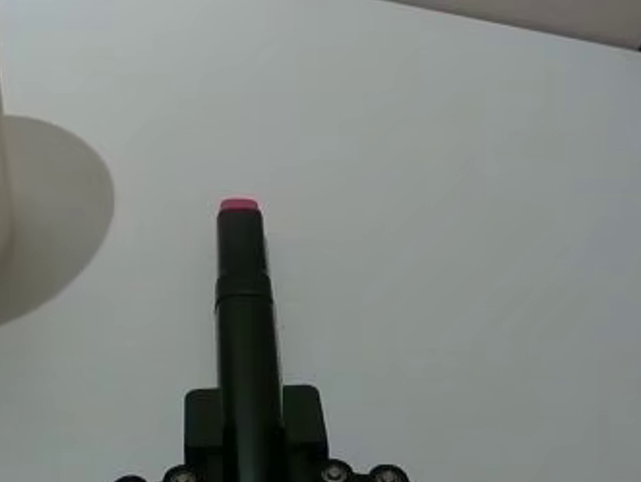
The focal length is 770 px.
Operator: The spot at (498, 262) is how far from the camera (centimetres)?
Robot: 25.8 centimetres
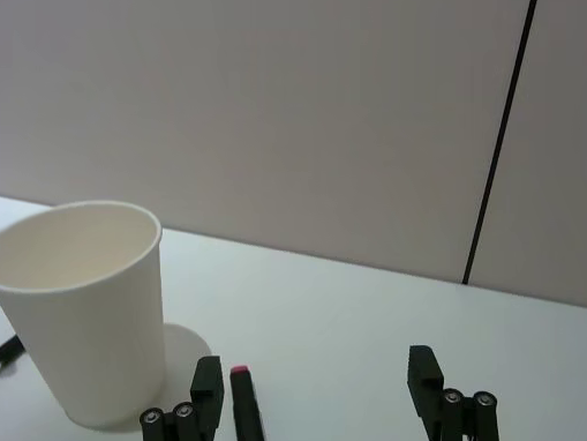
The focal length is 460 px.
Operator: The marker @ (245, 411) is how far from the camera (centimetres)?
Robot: 28.0 centimetres
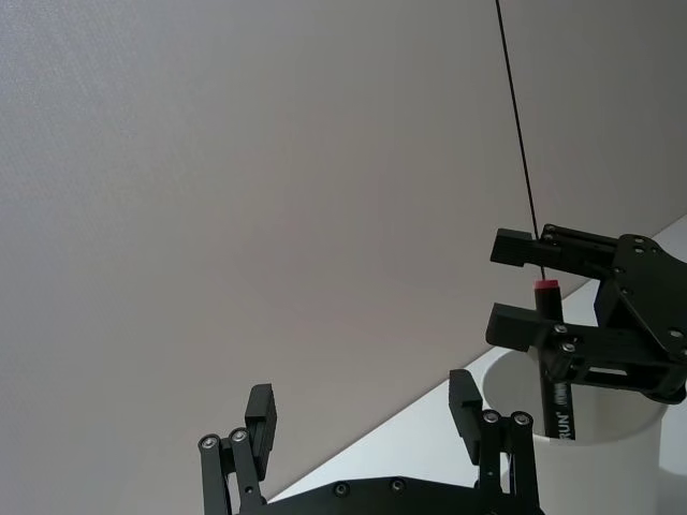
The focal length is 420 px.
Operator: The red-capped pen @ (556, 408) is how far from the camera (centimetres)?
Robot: 24.3 centimetres
